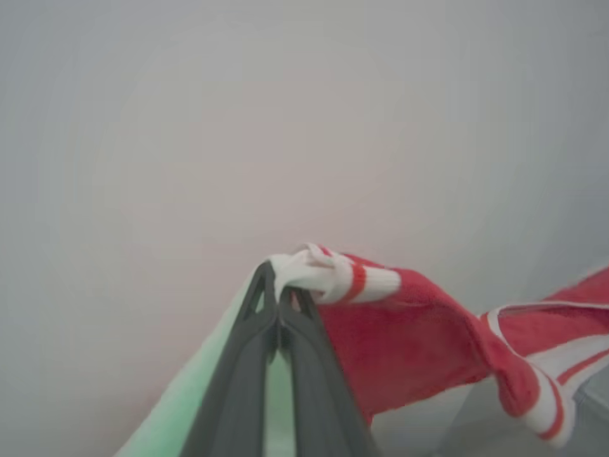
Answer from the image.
Q1. Can you tell how far point column 462, row 282 is from the camera? In cm, please.
A1. 40

Q2. Answer this for the image: point column 488, row 218 closer to the camera than point column 406, row 254? True or false?
A2. False.

Q3. What depth would a depth sensor at the camera report for point column 479, row 301? In cm, please.
A3. 42

Q4. How far back from the lens is point column 490, row 191? In cm, please.
A4. 43

Q5. How far away from the viewer does point column 340, row 223 sit? In cm, please.
A5. 34

Q6. What distance is point column 353, row 231 from the camera at? In cm, please.
A6. 34

